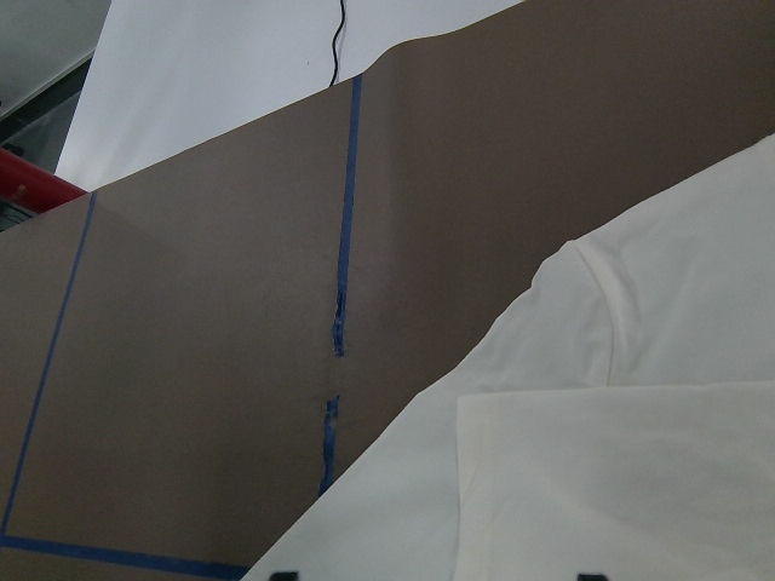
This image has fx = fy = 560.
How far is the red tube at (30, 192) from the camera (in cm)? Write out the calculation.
Physical size: about 6.1 cm
Endpoints: (23, 207), (42, 171)
Size in pixels = sqrt((42 - 23)^2 + (207 - 171)^2) = 41 px
Depth = focal length * physical size / size in pixels = 560 * 6.1 / 41 = 83.3 cm
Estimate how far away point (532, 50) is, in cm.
39.8
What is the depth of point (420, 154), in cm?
42.1
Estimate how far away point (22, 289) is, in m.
0.720
